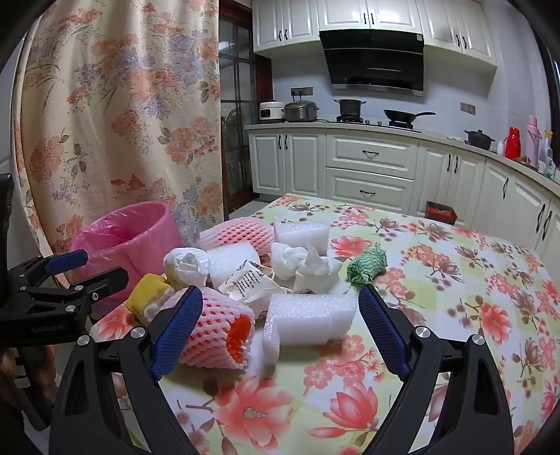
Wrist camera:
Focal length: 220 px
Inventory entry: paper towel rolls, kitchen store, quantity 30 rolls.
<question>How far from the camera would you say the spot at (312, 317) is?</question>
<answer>roughly 192 mm</answer>
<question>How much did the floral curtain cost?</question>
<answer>The photo can't show what the curtain cost.</answer>
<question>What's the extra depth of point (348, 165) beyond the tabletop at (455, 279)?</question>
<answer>roughly 1347 mm</answer>
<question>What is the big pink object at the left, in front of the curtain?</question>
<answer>A plastic tub or basin</answer>
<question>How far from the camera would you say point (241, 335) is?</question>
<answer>roughly 184 mm</answer>
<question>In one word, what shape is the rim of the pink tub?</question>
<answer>Round</answer>
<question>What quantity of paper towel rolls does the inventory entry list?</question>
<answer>30 rolls</answer>
